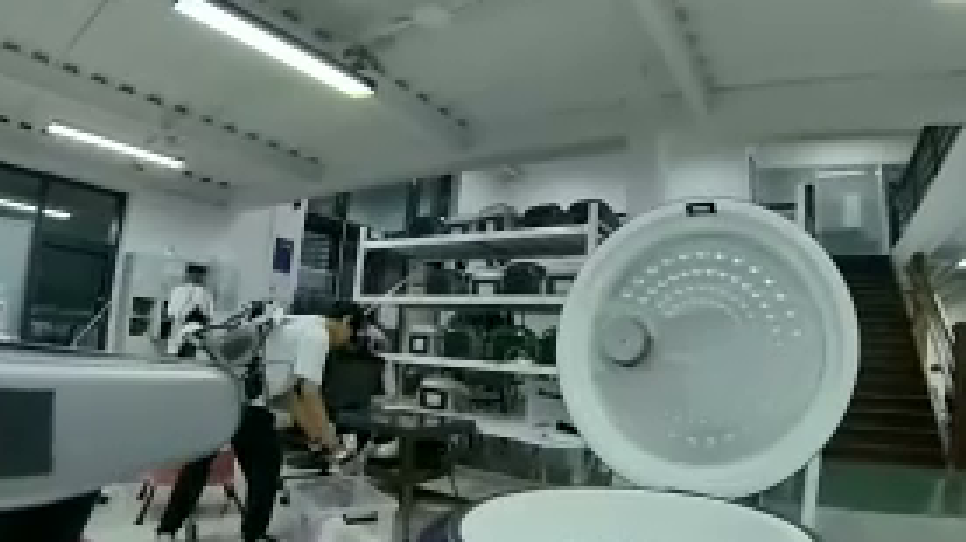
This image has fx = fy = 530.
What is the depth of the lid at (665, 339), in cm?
46.6
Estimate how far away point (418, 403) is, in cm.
368.9
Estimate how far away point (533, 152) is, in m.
3.82
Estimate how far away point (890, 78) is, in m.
2.68
